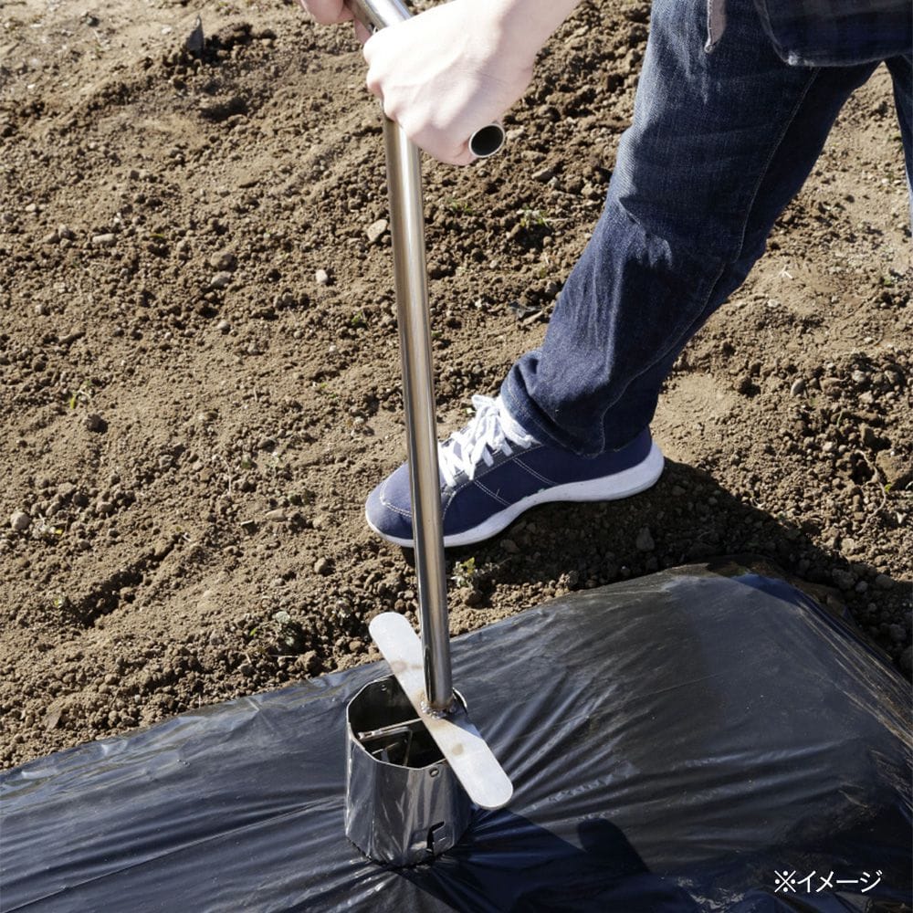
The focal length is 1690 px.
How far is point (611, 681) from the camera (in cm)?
138.3
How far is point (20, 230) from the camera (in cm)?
199.4
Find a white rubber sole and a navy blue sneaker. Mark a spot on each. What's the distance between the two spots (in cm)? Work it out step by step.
White rubber sole: at (557, 493), depth: about 162.5 cm
Navy blue sneaker: at (508, 477), depth: about 160.1 cm
Gap in the image plane: about 5.0 cm
Depth gap = 162.5 - 160.1 = 2.4 cm
Distance = sqrt(gap in the image plane^2 + depth gap^2) = sqrt(5.0^2 + 2.4^2) = 5.5 cm
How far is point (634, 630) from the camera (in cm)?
142.8
